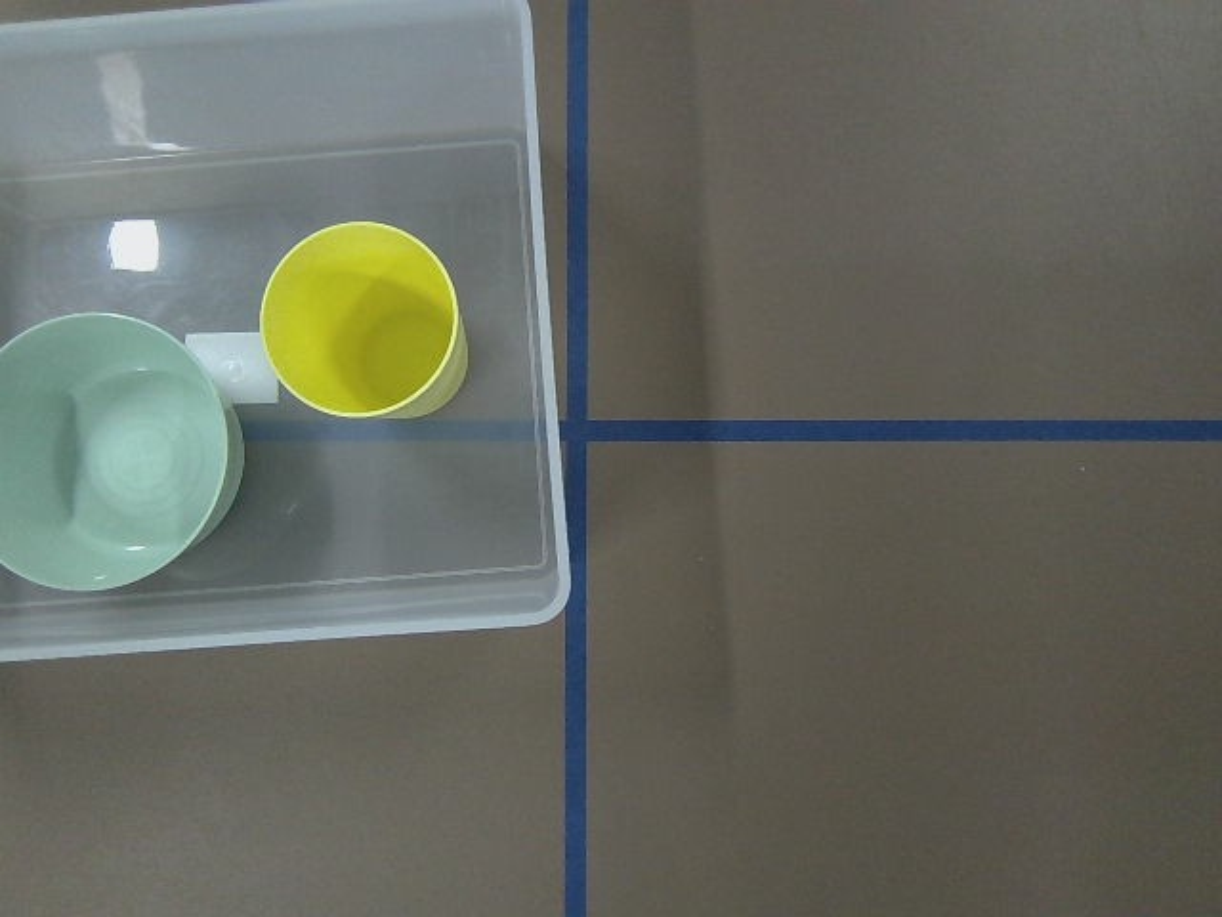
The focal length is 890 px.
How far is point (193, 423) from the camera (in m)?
0.42
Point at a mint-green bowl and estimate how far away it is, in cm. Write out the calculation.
Location: (109, 447)
Opposite edges: (122, 316), (122, 587)
Span in pixels = 587 - 316 = 271 px
True span: about 12.0 cm
Distance = focal length * true span / span in pixels = 890 * 12.0 / 271 = 39.4 cm
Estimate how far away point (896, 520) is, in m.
0.42
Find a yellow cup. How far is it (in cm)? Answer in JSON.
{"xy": [359, 321], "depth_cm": 41.7}
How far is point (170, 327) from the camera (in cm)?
43.1
